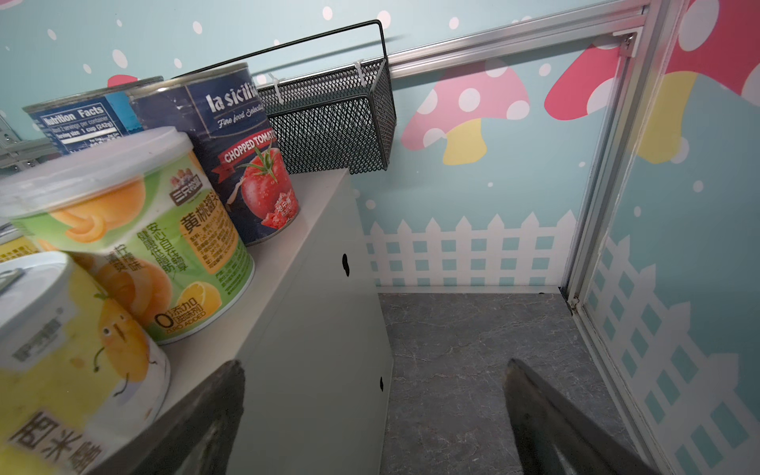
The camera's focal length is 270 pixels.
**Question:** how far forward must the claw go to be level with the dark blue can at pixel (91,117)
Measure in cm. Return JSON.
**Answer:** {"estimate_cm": 12.9}

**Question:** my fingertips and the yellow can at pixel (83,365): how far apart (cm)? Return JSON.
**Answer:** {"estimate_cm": 9.6}

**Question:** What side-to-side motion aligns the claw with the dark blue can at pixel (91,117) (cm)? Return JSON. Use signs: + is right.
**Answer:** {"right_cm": -18.6}

